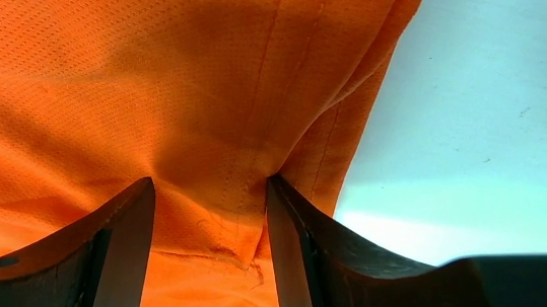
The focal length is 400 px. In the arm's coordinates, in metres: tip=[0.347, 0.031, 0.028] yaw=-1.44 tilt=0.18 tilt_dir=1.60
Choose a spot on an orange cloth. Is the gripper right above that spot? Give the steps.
Orange cloth: pixel (194, 37)
Going straight down, the gripper lands at: (211, 183)
Offset right in the picture: about 0.000 m
Offset up in the picture: about 0.067 m
Picture right, in the arm's axes = (cos(yaw), sin(yaw)) = (cos(-1.44), sin(-1.44)) = (0.130, -0.991)
Picture up, in the arm's axes = (-sin(yaw), cos(yaw)) = (0.991, 0.130)
Move = offset right * picture right + offset up * picture up = 0.000 * (0.130, -0.991) + 0.067 * (0.991, 0.130) = (0.066, 0.009) m
Target = tip + move = (0.347, 0.031) + (0.066, 0.009) = (0.413, 0.040) m
Distance to move = sqrt(0.066^2 + 0.009^2) = 0.067 m
Lined up (within 0.02 m)? 0.067 >= 0.02, so no
